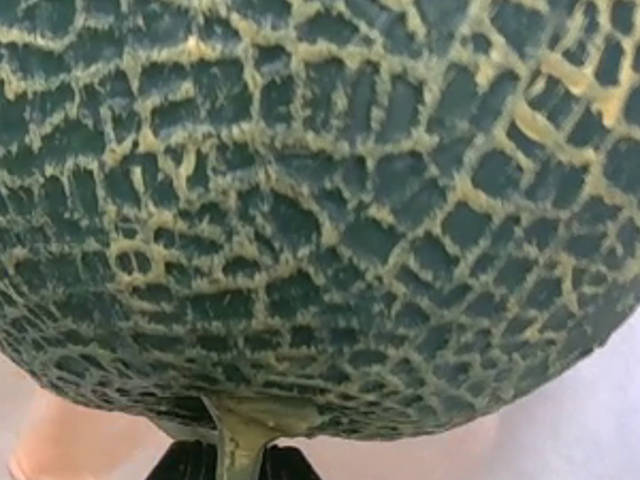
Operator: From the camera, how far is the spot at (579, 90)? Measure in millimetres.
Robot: 84 mm
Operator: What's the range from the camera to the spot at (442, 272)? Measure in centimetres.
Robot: 8.6 cm
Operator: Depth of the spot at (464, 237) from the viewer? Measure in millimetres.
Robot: 85 mm
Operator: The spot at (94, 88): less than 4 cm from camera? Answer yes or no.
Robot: no
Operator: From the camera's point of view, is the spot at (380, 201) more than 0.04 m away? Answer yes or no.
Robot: yes
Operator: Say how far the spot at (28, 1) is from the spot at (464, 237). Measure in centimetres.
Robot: 4.7 cm
